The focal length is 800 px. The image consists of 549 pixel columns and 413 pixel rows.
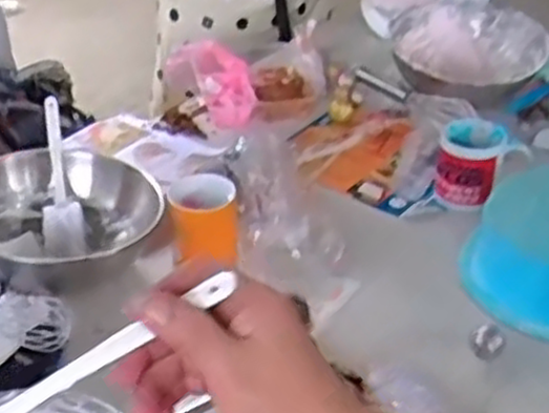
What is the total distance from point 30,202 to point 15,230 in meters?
0.041

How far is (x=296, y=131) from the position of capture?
4.047ft

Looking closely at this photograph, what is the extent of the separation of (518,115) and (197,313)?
99.4cm

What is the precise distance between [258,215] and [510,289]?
0.983 ft

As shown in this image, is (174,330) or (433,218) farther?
(433,218)

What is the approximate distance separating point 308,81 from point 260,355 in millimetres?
954

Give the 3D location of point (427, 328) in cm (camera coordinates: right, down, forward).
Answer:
(19.6, 15.8, 104.0)

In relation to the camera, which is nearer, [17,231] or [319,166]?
[17,231]

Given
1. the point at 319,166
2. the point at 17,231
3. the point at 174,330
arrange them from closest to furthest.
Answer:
the point at 174,330 → the point at 17,231 → the point at 319,166

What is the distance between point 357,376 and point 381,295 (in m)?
0.265

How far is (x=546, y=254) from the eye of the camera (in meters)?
0.864

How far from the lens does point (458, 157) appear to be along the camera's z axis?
3.323 feet

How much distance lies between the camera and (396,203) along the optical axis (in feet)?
3.494

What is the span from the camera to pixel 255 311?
367 mm

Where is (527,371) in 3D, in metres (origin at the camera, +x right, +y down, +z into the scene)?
(0.268, 0.176, 0.866)

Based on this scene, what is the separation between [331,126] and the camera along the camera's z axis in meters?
1.249

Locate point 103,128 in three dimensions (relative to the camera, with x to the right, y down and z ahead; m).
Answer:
(-0.261, -0.118, 1.206)

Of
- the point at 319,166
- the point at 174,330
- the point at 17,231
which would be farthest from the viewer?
the point at 319,166

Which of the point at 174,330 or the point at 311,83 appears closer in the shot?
the point at 174,330

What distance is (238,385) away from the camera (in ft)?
1.128

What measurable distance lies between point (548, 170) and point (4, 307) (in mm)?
614

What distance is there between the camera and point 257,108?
1214 mm

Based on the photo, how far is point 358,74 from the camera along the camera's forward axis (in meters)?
1.285
